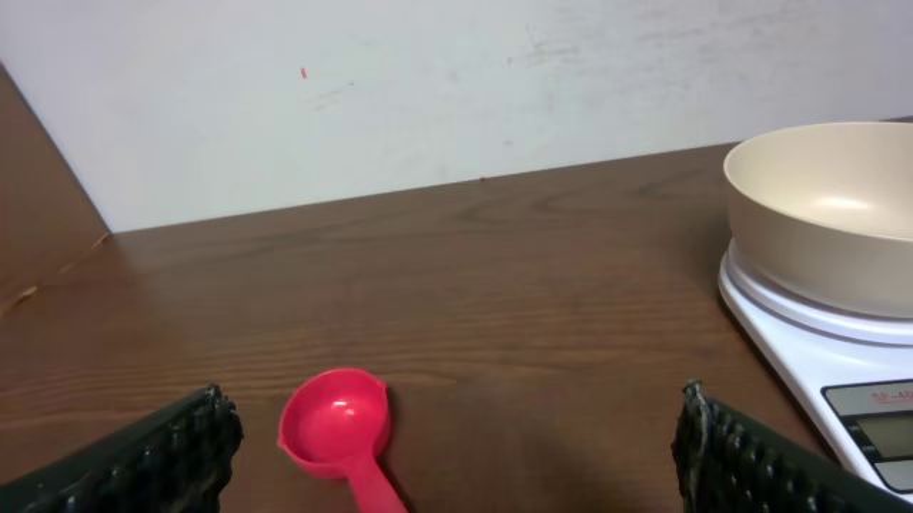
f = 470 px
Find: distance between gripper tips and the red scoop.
0.22 m
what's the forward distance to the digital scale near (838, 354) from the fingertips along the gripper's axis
0.14 m
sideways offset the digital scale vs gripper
Right by 0.21 m
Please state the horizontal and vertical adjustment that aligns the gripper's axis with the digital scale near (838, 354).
Right by 0.21 m and down by 0.09 m
